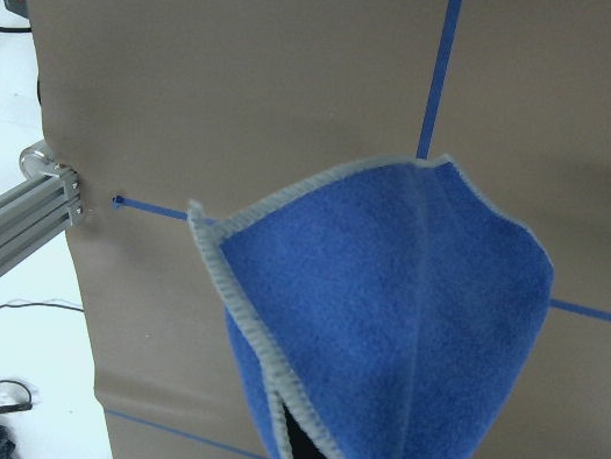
(1) Looking at this photo, would you say the point at (x=473, y=416) is nearer to the camera than the point at (x=149, y=189)?
Solution: yes
(2) Range to the point at (x=15, y=11), in m?
Solution: 0.634 m
(3) Next: the point at (x=112, y=298) or the point at (x=554, y=336), which is closer to the camera?
Solution: the point at (x=554, y=336)
(4) Can you tell how far the point at (x=555, y=96) is from the camera, in m?
Solution: 0.429 m
(5) Checking: how far is the point at (x=555, y=96) from the point at (x=554, y=336), in m?
Solution: 0.252 m
(6) Quick one: depth of the point at (x=319, y=393), in m?
Solution: 0.150 m
(7) How far would I have to move to get from the point at (x=112, y=298) to the point at (x=15, y=11) in a straight line, in m?
Solution: 0.358 m
